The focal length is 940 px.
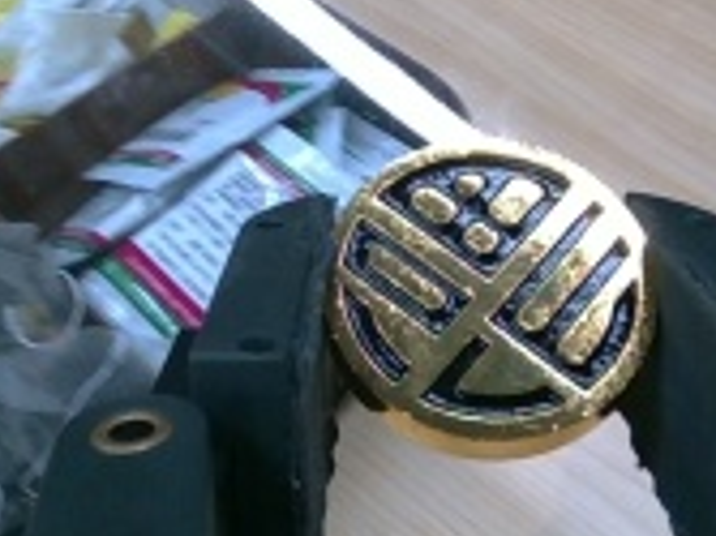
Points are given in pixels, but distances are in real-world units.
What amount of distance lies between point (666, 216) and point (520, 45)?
319 millimetres

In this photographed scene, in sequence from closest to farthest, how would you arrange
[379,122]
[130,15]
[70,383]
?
1. [70,383]
2. [379,122]
3. [130,15]

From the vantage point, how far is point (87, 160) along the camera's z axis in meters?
0.311

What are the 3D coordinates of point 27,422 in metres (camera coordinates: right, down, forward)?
(-0.083, 0.039, 0.243)

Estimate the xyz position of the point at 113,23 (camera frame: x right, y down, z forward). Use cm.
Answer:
(-8.8, -8.8, 33.4)

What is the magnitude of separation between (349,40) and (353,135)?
5.0 cm

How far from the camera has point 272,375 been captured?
73 mm

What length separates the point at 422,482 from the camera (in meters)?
0.289

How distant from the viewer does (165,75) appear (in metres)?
0.327

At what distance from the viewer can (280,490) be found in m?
0.075

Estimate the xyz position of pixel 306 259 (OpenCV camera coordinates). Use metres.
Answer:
(-0.005, -0.001, 0.089)

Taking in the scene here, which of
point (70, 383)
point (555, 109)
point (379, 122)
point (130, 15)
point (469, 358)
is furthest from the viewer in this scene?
point (555, 109)

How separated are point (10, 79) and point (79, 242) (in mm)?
82

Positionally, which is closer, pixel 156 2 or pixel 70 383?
pixel 70 383

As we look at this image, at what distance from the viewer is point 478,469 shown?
29.0cm

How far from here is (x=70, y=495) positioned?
6.3 cm

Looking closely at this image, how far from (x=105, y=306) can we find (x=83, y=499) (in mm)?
216

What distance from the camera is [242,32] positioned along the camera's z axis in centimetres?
34.1

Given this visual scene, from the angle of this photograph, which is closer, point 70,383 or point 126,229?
point 70,383

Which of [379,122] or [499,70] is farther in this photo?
[499,70]

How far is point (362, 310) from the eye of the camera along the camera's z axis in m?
0.091

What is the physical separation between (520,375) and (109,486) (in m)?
0.039
